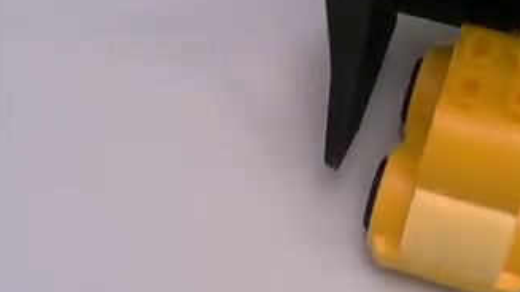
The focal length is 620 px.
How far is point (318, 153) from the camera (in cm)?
24.6
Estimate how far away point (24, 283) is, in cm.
22.0
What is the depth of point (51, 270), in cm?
22.3
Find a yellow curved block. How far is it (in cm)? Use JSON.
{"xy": [465, 208], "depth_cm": 19.1}
